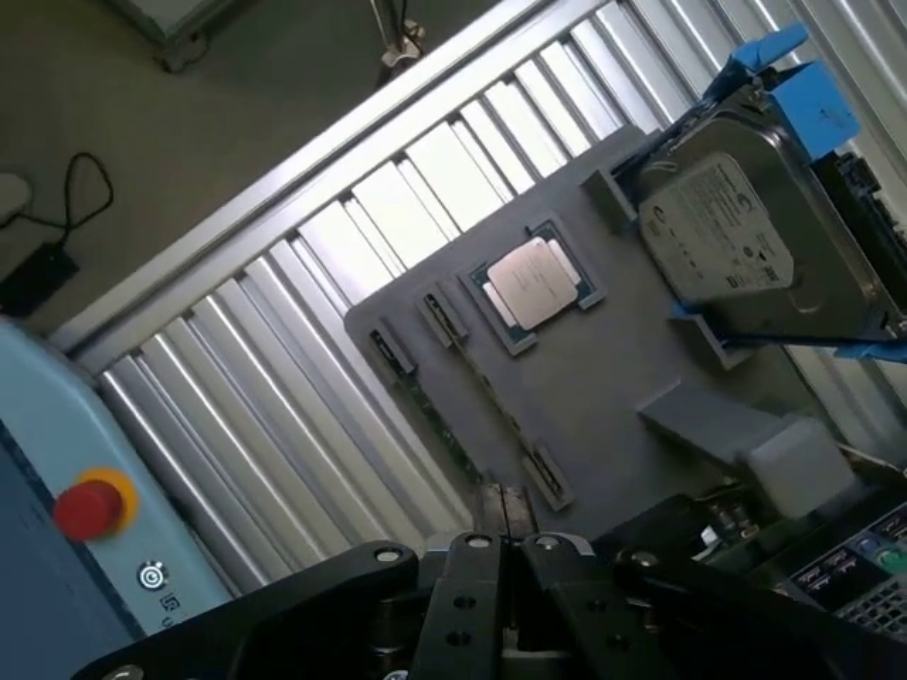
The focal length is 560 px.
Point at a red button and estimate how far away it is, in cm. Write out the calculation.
Location: (92, 503)
Edges: (76, 486), (101, 535)
Size in pixels = √((101 − 76)² + (535 − 486)²) = 55 px
Physical size ≈ 2.8 cm
Depth = focal length × physical size / size in pixels = 560 × 2.8 / 55 = 28.5 cm
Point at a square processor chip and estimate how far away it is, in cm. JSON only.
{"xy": [532, 282], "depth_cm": 31.2}
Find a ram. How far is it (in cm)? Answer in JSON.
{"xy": [434, 417], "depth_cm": 33.3}
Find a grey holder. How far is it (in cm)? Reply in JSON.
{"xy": [595, 383], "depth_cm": 32.9}
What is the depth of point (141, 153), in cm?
119.3
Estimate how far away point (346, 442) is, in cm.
34.3
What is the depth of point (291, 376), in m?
0.342
